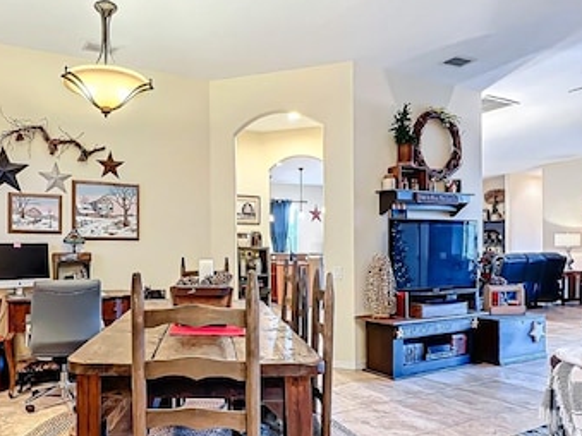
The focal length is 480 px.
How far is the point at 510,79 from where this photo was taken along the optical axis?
19.9 ft

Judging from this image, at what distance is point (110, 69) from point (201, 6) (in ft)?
3.45

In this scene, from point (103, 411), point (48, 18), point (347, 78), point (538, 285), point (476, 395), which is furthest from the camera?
point (538, 285)

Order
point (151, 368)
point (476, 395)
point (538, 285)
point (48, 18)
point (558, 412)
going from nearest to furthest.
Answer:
1. point (151, 368)
2. point (558, 412)
3. point (48, 18)
4. point (476, 395)
5. point (538, 285)

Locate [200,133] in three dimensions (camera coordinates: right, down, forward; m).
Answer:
(-1.01, -0.90, 5.14)

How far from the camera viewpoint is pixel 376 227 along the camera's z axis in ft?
17.2

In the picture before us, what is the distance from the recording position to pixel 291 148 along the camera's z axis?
764cm

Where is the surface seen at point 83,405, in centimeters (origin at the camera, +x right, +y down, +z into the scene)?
(-72, 65, 152)

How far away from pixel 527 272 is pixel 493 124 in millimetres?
3215

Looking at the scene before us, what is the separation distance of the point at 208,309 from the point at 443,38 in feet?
13.2

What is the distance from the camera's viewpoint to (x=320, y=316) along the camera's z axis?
98.3 inches

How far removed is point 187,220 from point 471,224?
3139 millimetres

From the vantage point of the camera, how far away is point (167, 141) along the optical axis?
16.1 feet

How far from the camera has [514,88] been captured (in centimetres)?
639

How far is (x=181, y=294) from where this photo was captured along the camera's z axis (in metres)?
2.89

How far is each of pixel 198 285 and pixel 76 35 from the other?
8.35ft

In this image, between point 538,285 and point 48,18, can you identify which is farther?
point 538,285

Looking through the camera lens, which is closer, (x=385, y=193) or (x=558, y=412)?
(x=558, y=412)

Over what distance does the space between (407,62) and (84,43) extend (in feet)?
10.2

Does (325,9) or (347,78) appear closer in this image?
(325,9)

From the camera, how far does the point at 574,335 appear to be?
7429 mm

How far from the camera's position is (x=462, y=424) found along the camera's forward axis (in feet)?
11.6

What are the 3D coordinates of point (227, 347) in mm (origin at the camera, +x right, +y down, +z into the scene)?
(-270, 535, 1939)
